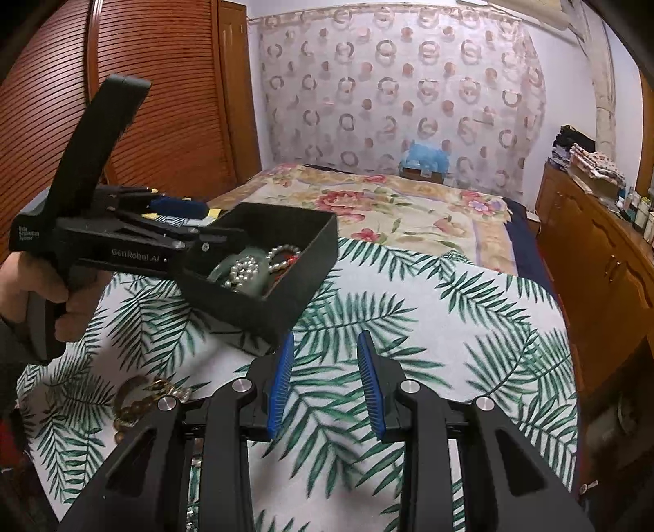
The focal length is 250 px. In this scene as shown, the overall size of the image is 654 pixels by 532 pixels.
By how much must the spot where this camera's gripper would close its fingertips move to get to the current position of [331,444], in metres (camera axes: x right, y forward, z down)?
(0.003, 0.010, 0.074)

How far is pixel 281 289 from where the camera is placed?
7.13 inches

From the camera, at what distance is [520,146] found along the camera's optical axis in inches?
49.64

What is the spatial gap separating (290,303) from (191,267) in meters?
0.125

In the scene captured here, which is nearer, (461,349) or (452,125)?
(461,349)

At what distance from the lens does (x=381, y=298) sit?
0.236m

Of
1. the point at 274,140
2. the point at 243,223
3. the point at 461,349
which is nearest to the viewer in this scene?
the point at 461,349

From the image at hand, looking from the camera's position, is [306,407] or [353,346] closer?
[306,407]

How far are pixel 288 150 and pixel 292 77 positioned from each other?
71.6 cm

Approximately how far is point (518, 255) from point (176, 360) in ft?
3.387

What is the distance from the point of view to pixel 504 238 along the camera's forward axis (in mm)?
826

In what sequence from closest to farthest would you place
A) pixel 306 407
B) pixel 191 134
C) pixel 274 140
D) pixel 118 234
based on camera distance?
pixel 118 234
pixel 306 407
pixel 191 134
pixel 274 140

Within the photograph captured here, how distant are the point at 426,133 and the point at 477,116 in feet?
1.465

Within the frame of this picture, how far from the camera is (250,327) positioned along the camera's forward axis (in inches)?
7.92

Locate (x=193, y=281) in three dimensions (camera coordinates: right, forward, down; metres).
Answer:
(-0.114, 0.196, 0.005)

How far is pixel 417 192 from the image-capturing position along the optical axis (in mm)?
1136

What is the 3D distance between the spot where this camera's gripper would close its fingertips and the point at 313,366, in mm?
67

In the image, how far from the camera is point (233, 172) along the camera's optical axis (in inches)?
51.97

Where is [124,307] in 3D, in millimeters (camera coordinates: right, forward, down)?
(-259, 245, 40)

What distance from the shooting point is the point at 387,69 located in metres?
1.366

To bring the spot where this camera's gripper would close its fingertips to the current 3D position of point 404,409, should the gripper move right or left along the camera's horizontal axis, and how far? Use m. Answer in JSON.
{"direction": "right", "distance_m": 0.024}

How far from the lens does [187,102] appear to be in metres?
0.854

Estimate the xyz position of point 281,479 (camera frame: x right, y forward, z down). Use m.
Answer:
(-0.028, 0.121, 0.130)

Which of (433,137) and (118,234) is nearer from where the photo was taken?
(118,234)

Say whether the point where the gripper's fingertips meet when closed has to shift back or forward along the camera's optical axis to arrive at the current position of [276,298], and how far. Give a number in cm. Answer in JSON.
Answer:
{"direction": "forward", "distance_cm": 4.8}

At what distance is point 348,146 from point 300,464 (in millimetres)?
2147

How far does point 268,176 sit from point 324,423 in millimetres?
1365
